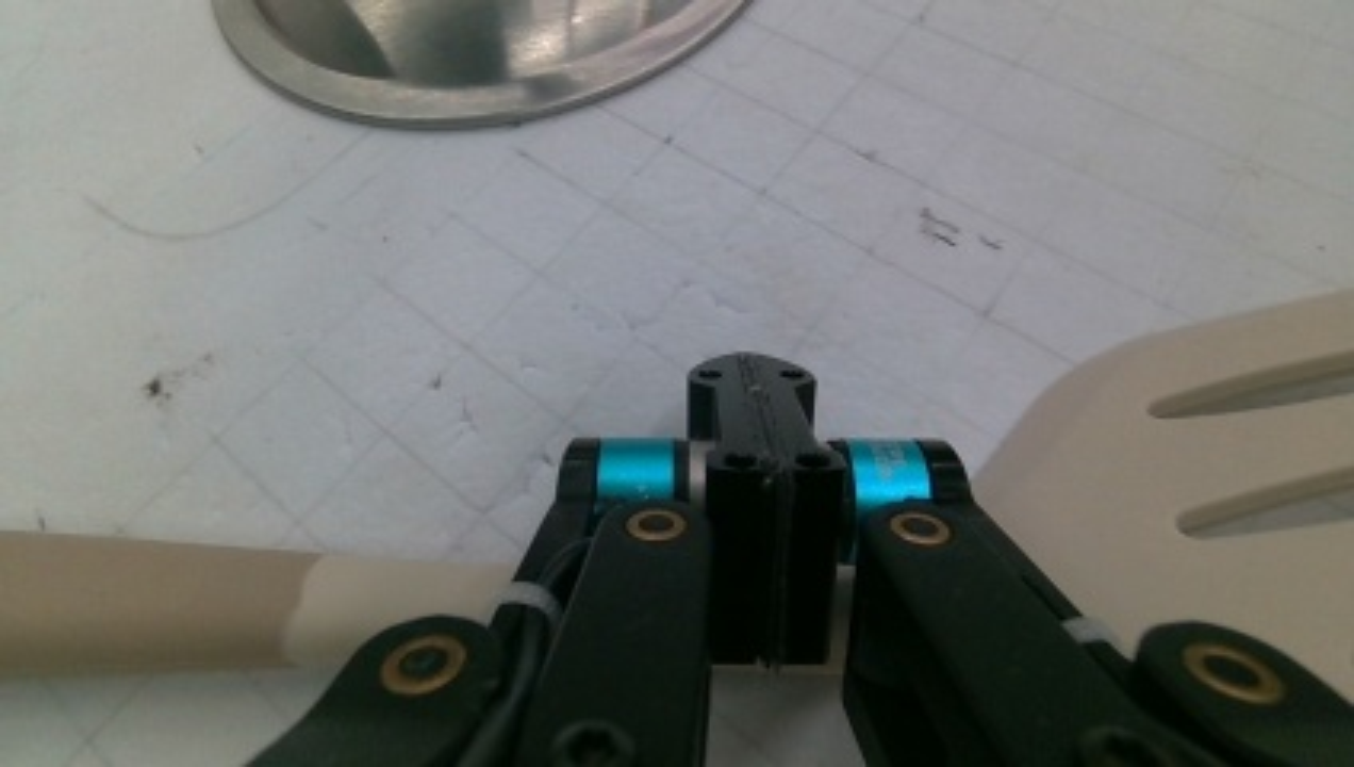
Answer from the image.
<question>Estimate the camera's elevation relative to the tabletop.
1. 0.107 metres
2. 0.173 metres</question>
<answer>1. 0.107 metres</answer>
